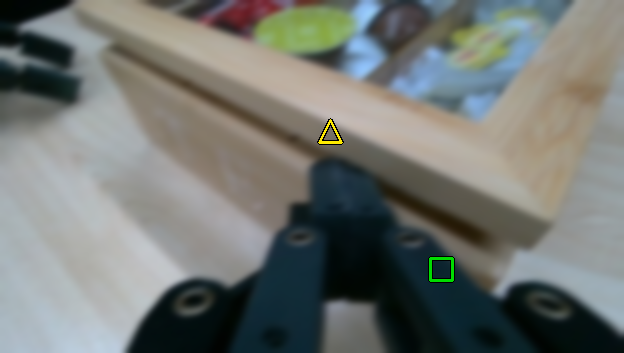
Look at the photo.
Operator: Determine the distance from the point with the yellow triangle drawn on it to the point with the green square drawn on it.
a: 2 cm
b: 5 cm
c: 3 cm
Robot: b
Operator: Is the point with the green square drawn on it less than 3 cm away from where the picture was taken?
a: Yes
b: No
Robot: b
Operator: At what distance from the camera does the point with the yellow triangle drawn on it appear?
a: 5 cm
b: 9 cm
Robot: b
